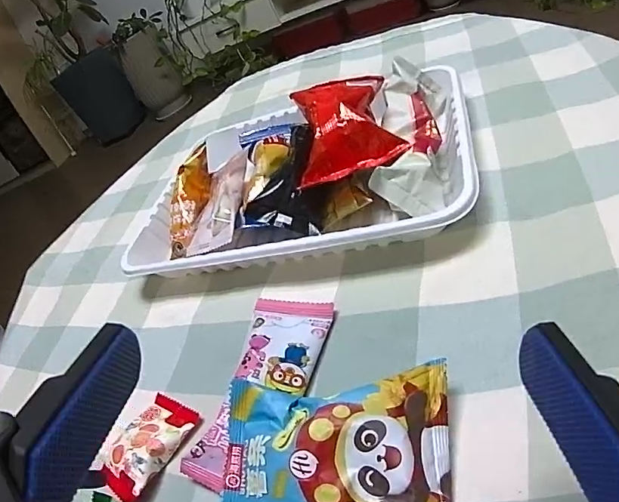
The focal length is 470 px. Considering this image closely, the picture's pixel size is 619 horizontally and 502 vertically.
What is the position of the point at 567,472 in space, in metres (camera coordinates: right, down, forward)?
(0.100, 0.092, 0.148)

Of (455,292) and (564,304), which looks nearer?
(564,304)

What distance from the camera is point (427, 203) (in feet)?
0.892

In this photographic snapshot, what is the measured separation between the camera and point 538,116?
1.009ft

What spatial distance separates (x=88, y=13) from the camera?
6.972 ft

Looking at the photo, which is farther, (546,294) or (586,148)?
(586,148)

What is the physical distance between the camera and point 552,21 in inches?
55.75

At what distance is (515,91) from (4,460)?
399mm

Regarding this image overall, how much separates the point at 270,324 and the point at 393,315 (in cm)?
7.0

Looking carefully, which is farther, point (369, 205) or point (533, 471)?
point (369, 205)

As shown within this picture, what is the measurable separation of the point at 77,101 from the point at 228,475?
2.703 meters

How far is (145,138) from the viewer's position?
7.745 feet

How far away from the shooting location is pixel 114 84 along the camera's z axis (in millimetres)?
2334

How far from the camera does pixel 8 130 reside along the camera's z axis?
274.9 cm

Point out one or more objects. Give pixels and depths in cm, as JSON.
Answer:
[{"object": "panda bag", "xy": [342, 463], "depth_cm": 17.4}]

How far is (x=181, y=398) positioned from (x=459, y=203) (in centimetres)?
20.3

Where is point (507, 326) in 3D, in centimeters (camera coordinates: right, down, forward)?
(9.6, 3.9, 21.1)

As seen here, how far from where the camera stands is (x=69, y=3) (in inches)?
84.52
